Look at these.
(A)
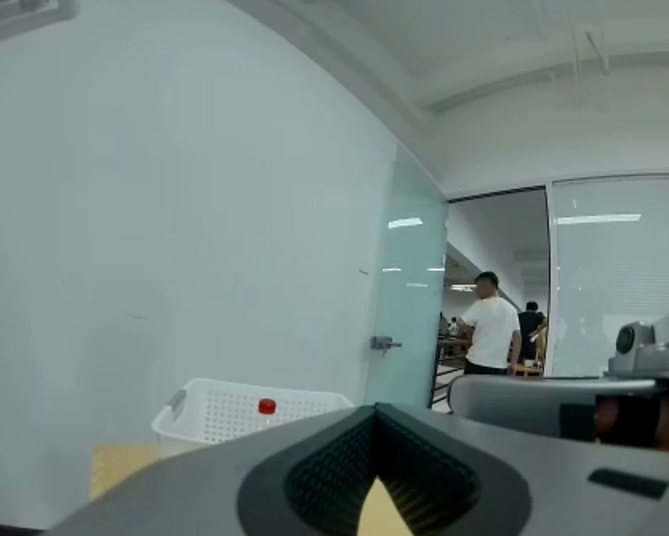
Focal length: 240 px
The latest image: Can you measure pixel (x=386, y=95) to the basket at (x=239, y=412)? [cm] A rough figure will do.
Approximately 261 centimetres.
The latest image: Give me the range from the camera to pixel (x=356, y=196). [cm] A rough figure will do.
Approximately 146 centimetres.
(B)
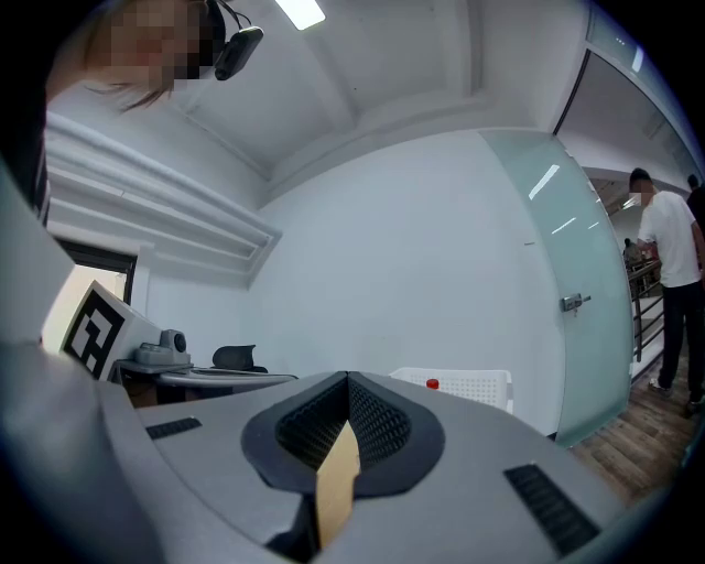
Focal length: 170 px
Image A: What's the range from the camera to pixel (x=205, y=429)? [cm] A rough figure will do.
Approximately 47 centimetres.
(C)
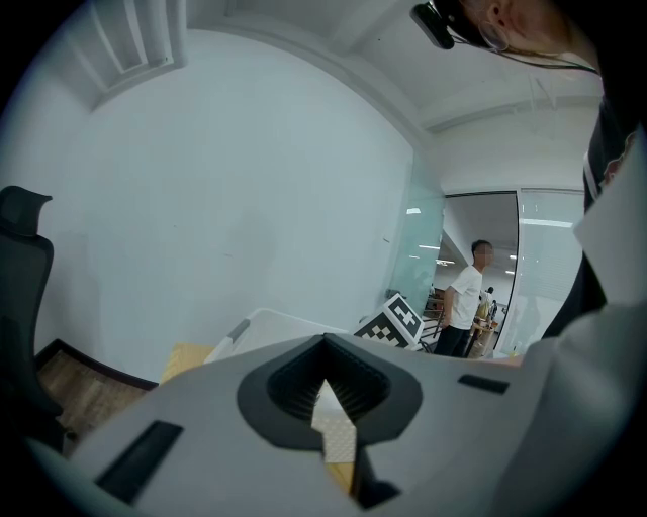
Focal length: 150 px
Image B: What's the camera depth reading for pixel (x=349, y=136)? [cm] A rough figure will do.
Approximately 156 centimetres.
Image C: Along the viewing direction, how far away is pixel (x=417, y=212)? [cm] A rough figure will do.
Approximately 131 centimetres.
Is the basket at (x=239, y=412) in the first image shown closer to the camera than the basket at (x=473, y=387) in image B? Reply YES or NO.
NO.
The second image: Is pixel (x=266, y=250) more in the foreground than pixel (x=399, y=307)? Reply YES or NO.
NO.
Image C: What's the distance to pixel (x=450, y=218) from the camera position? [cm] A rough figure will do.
Approximately 219 centimetres.
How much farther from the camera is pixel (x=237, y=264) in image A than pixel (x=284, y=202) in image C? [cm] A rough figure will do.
22 centimetres.
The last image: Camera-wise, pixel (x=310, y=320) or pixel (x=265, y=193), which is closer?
Pixel (x=265, y=193).
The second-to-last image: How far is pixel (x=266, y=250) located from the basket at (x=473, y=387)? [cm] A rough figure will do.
Approximately 180 centimetres.
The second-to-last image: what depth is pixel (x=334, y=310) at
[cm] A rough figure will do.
Approximately 118 centimetres.
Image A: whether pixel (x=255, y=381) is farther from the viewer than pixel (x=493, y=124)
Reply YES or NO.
NO.
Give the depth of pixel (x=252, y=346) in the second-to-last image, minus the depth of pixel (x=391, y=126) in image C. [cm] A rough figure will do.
-15 centimetres.
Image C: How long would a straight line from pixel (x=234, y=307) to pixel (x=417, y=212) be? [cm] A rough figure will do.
Approximately 164 centimetres.
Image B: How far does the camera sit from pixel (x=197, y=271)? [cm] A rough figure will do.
Approximately 114 centimetres.
